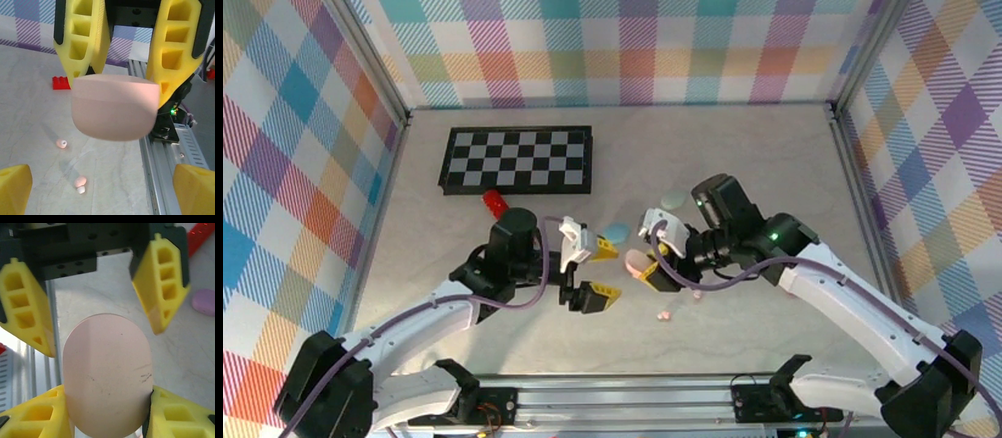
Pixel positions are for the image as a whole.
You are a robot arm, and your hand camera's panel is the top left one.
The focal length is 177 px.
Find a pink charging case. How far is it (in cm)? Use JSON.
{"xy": [114, 107], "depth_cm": 6.4}
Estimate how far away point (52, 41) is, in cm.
67.8
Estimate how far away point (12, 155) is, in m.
0.305
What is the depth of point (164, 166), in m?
0.343
